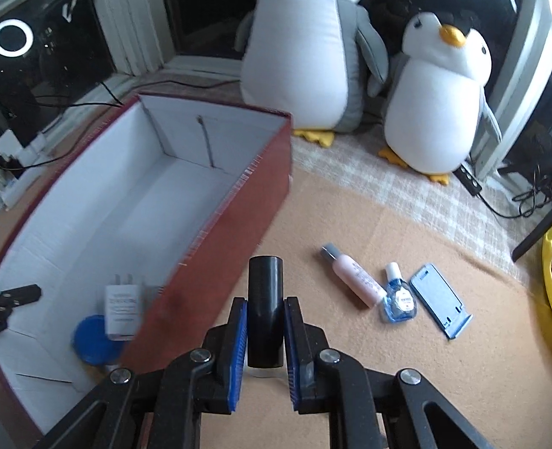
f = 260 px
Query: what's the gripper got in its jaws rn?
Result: a glossy black cylinder
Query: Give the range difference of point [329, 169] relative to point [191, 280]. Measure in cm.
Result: 16.7
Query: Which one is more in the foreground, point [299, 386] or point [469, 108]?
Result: point [299, 386]
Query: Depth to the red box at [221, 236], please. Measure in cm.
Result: 16.7
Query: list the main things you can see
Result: penguin plushies, open red box, white charger, round blue item, pink bottle, small blue bottle, blue plastic stand, black cylinder, cables
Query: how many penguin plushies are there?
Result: There are two penguin plushies.
